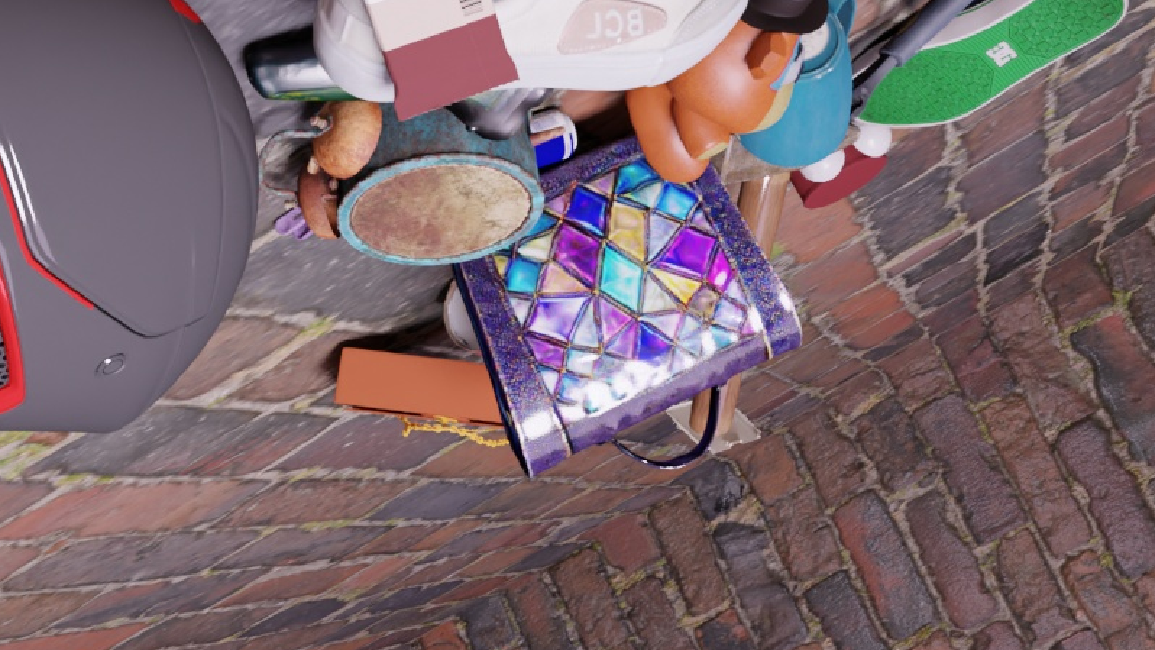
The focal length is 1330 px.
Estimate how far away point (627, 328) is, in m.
0.85
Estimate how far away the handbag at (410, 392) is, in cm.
109.6
